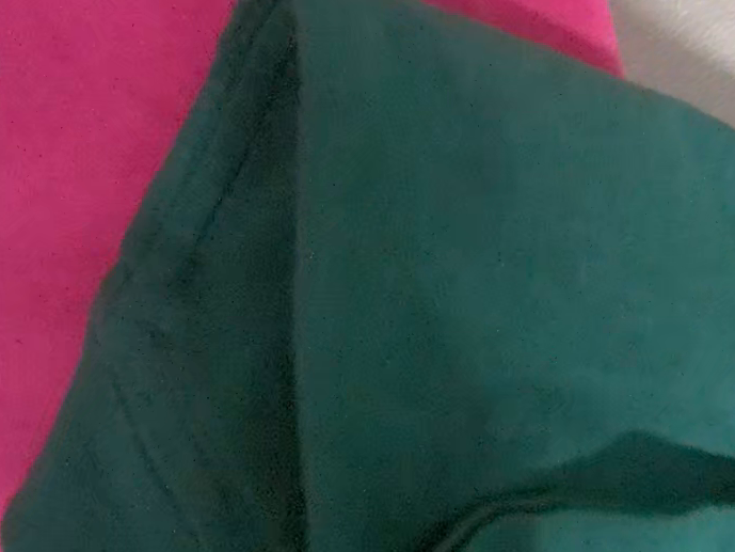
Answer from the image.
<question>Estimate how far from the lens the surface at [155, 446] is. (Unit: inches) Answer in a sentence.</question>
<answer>From the viewpoint of this photo, the surface at [155, 446] is 4.1 in away.</answer>
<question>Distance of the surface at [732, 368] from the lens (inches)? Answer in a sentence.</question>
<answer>The surface at [732, 368] appears at a camera distance of 4.6 in.</answer>
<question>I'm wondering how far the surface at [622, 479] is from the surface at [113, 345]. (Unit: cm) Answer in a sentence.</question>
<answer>The estimated distance from the surface at [622, 479] to the surface at [113, 345] is 8.0 cm.</answer>
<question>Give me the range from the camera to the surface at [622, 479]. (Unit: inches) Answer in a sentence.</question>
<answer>The estimated depth of the surface at [622, 479] from the camera is 4.5 in.</answer>
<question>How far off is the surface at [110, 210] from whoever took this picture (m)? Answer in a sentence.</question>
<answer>The distance between the lens and the surface at [110, 210] is 0.118 m.</answer>
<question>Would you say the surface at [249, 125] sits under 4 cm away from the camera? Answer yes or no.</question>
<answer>No</answer>
